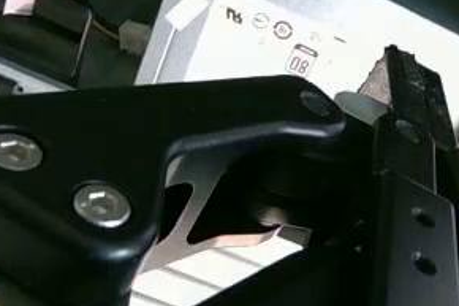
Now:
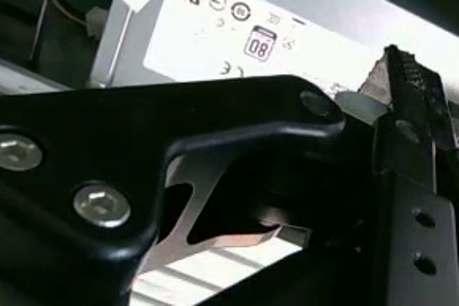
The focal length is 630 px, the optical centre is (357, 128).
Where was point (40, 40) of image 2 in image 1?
[82, 57]
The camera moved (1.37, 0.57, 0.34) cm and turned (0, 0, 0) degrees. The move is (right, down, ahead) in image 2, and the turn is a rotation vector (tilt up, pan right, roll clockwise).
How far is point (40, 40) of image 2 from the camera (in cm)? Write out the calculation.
Match in image 1: (82, 57)
Lens distortion: small
Without the rotation = (82, 57) rotated by (0, 0, 0) degrees = (82, 57)
Shift in x = 82 - 40 = 42 px
Pixels from centre = 82 - 357 = -275 px
Depth = (focal length × move right - pixels from centre × move ahead) / shift = (630 × 1.37 - (-275) × 0.34) / 42 = (863.1 - (-93.5)) / 42 = 956.6 / 42 = 22.8 cm
